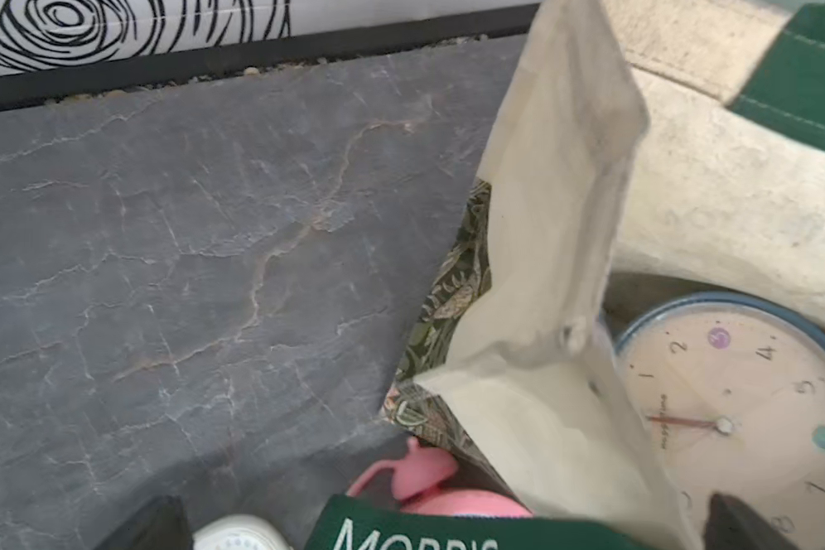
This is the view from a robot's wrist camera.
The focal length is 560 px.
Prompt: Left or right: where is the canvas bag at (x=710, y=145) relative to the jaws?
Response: Easy: right.

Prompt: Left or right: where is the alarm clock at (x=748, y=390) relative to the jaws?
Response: Easy: right.

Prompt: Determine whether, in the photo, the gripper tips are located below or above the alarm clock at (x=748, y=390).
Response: In the photo, the gripper tips are below the alarm clock at (x=748, y=390).

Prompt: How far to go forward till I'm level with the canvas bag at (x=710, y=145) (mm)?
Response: Looks like 133 millimeters.

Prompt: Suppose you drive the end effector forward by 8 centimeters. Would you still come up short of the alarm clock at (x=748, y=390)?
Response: yes

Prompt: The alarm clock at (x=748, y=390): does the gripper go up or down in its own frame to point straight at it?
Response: The gripper should go down.

